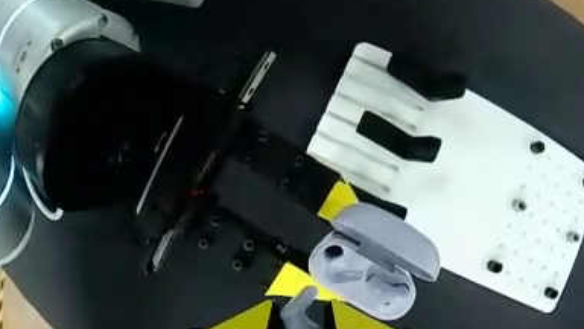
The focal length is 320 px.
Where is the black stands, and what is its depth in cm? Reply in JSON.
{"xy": [396, 137], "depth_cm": 25.2}
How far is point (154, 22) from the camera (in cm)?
31.5
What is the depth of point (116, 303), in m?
0.302
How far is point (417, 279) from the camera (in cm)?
26.9
